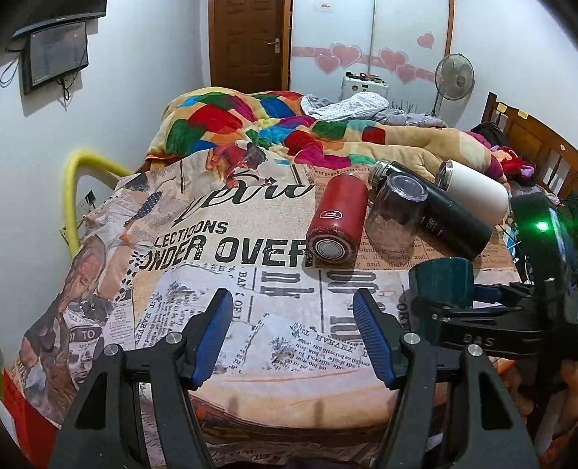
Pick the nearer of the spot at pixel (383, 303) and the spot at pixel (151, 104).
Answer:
The spot at pixel (383, 303)
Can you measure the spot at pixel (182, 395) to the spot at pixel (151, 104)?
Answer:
Approximately 78.1 inches
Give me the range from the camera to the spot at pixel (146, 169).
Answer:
Approximately 26.3 inches
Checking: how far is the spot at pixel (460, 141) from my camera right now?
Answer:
Approximately 22.0 inches
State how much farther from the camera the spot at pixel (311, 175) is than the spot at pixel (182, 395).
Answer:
Approximately 19.5 inches
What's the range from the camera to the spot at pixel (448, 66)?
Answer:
Approximately 41.1 inches
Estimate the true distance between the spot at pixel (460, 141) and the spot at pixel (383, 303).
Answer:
Approximately 26.9 inches
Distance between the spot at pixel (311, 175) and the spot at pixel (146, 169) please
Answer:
Approximately 22.5 inches
